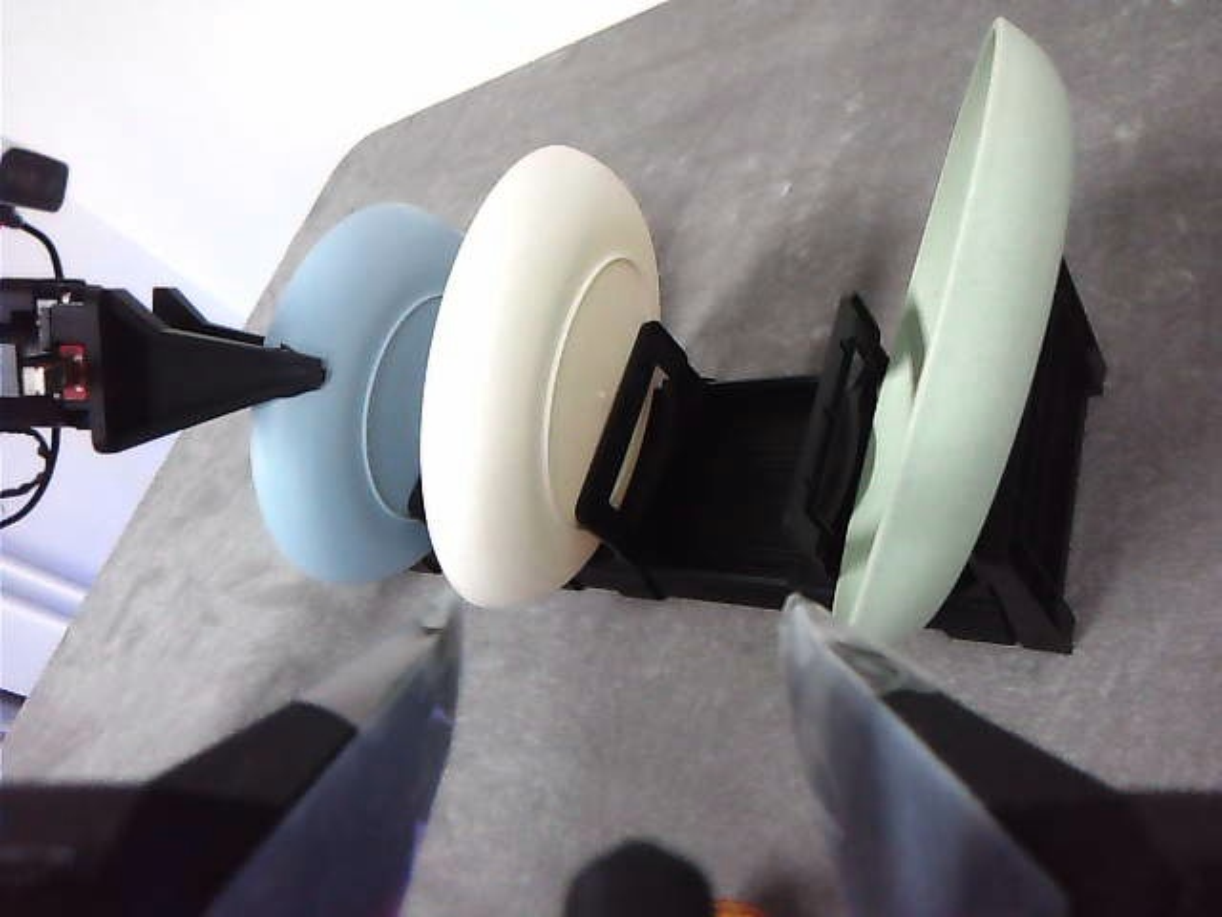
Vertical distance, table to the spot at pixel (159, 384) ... 8 inches
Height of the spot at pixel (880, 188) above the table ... 0 inches
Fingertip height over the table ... 9 inches
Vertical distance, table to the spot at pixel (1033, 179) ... 7 inches
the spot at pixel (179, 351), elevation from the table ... 8 inches
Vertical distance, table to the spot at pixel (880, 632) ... 4 inches
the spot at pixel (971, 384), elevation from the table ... 6 inches
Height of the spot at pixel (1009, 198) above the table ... 7 inches
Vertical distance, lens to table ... 13 inches
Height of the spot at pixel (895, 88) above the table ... 0 inches
